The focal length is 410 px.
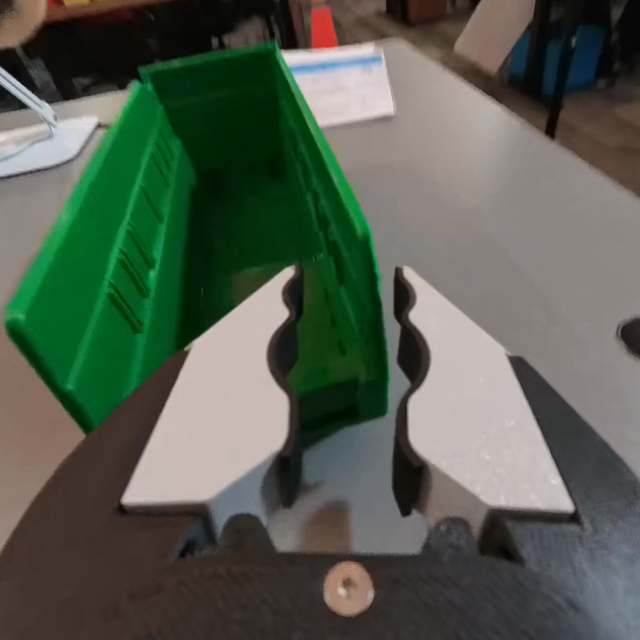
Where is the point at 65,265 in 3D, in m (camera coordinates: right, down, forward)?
(-0.084, -0.019, 0.146)

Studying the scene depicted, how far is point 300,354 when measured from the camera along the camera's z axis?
0.221m

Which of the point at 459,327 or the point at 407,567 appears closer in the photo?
the point at 407,567

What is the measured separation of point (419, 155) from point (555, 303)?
20.9cm

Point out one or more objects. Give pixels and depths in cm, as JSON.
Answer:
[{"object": "grey table", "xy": [523, 238], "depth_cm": 25.8}, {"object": "green bins", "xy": [232, 217], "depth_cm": 33.3}]

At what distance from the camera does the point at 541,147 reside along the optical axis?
1.106 ft

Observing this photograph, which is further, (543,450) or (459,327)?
(459,327)

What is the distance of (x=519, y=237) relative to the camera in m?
0.260

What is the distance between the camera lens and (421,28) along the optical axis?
363.6 cm

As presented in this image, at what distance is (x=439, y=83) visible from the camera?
0.489 meters

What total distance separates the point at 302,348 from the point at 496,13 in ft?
8.877

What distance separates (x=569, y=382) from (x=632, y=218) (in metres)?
0.149

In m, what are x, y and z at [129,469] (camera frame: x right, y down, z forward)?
(-0.030, 0.024, 0.071)

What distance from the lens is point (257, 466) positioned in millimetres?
70

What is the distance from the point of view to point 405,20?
12.567 feet

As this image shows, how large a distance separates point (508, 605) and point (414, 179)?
1.086 feet

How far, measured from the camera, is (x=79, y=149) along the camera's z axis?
0.510 meters
